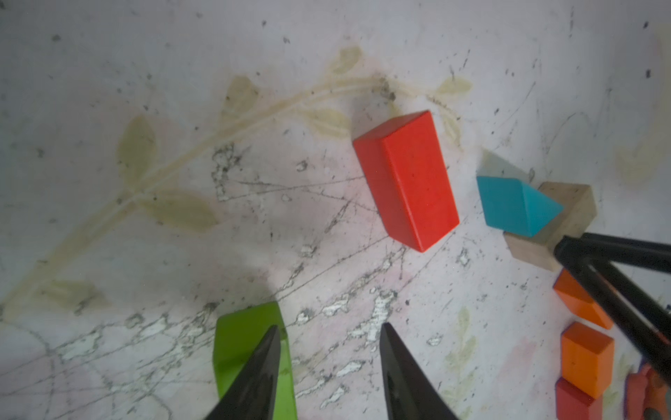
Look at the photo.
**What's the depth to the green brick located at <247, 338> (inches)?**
4.0 in

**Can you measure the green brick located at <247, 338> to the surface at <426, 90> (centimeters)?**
15.6 cm

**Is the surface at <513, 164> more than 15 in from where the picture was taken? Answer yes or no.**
no

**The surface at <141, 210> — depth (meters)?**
0.098 m

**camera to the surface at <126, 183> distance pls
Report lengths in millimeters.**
94 mm

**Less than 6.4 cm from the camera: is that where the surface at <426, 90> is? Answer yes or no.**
no

